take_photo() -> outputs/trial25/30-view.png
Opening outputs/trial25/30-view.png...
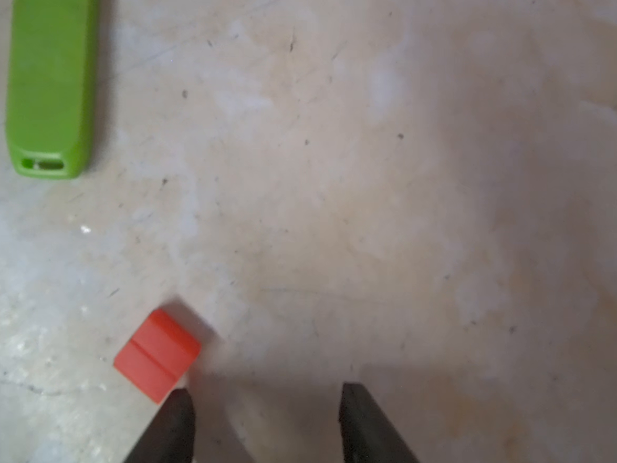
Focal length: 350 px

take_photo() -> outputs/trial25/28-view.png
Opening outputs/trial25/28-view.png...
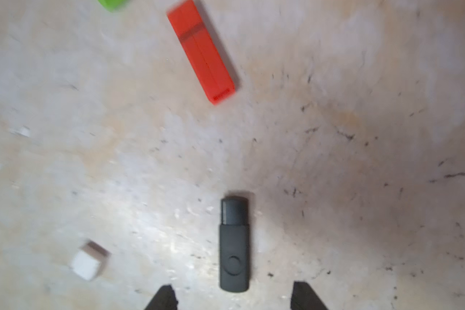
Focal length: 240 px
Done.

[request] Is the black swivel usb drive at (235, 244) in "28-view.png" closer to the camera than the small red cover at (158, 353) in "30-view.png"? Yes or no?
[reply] no
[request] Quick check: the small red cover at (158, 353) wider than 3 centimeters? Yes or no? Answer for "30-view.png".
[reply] no
